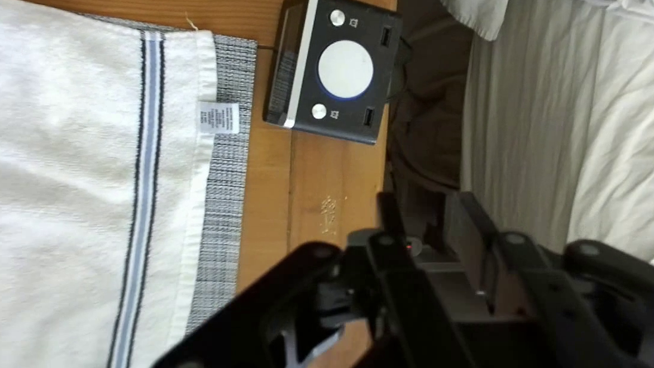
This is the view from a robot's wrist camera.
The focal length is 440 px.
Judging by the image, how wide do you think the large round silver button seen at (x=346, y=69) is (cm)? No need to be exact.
Roughly 4 cm.
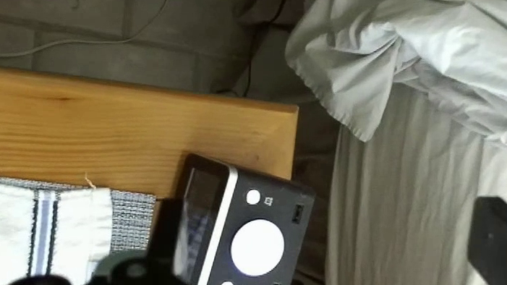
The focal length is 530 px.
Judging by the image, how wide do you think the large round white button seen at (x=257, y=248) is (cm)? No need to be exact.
Roughly 4 cm.
